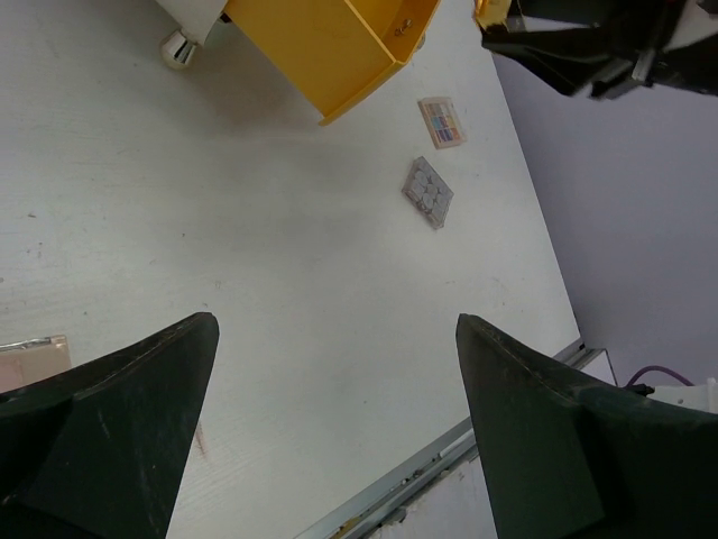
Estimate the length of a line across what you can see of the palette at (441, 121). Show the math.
Actual size ≈ 7.3 cm
Edges: (433, 97), (451, 146)
Size in pixels = √((451 - 433)² + (146 - 97)²) = 52 px
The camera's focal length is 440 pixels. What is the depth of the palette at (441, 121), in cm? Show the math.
Distance = focal length · actual size / size in pixels = 440 · 7.3 / 52 = 61.8 cm
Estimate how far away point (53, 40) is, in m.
0.300
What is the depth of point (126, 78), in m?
0.329
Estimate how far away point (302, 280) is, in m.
0.396
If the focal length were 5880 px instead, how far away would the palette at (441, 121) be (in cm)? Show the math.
Distance = focal length · actual size / size in pixels = 5880 · 7.3 / 52 = 825.5 cm
